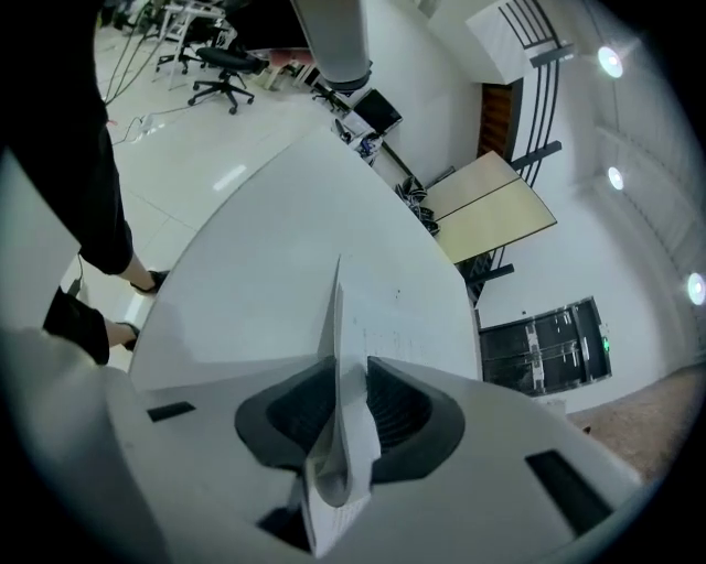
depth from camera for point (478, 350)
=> About 3.48 m
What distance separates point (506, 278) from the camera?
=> About 3.69 m
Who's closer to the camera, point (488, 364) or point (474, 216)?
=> Point (474, 216)
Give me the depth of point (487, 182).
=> About 1.91 m
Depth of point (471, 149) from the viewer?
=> About 2.83 m
